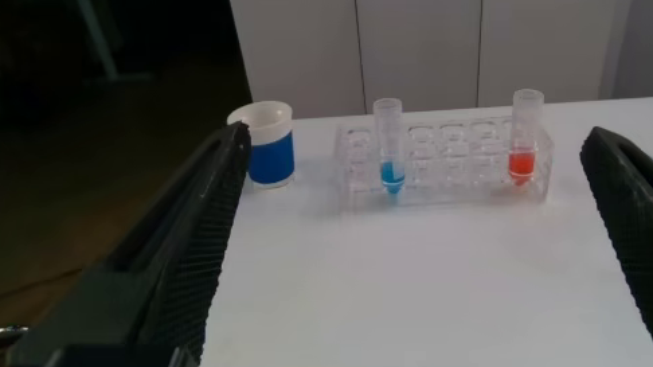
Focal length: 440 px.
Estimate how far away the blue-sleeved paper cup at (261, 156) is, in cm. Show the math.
Physical size ≈ 10.8 cm
Edges: (258, 103), (263, 187)
Apparent size = √((263 − 258)² + (187 − 103)²) = 84 px
Distance from the camera = focal length × physical size / apparent size = 440 × 10.8 / 84 = 56.6 cm
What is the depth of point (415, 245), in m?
0.45
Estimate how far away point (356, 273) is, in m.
0.42
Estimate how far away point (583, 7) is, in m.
1.16
